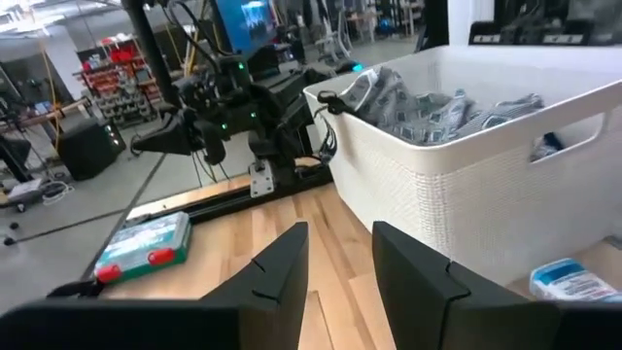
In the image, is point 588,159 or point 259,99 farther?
point 259,99

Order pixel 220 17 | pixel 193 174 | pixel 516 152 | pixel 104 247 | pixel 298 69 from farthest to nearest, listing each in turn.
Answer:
pixel 193 174
pixel 104 247
pixel 220 17
pixel 298 69
pixel 516 152

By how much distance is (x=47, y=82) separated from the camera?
4475 millimetres

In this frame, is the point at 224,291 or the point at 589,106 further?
the point at 589,106

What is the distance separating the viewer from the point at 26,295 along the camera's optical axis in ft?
6.995

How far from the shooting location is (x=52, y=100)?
4.410 metres

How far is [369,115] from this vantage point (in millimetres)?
379

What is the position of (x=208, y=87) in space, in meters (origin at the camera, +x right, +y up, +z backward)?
(-0.165, 0.141, -0.492)

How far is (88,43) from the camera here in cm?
471.6

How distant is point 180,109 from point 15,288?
2740mm

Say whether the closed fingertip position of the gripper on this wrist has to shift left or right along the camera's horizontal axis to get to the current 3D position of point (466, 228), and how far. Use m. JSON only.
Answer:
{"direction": "right", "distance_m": 0.133}

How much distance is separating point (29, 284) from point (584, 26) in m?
3.199

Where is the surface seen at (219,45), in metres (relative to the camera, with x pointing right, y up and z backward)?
(-0.261, 0.366, -0.863)

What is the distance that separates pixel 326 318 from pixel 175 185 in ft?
10.360

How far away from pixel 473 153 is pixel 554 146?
0.425 ft

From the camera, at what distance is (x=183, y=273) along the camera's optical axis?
0.528m

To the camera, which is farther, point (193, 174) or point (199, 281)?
point (193, 174)

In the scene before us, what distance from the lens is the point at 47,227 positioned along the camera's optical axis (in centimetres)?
300.8

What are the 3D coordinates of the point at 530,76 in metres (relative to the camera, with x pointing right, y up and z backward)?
(0.283, 0.133, -0.408)

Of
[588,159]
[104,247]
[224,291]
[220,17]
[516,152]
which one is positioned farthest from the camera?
[104,247]

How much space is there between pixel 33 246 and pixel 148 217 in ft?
9.765

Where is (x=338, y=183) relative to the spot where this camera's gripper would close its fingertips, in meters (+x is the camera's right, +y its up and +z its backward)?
(0.034, 0.010, -0.455)

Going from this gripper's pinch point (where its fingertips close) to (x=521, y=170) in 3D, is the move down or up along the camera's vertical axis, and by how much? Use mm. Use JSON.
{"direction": "up", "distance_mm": 26}

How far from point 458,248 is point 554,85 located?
24.8 cm

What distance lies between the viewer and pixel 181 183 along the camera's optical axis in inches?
126.70

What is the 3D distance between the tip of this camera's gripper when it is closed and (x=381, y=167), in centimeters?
23.3

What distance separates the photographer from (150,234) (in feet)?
1.878
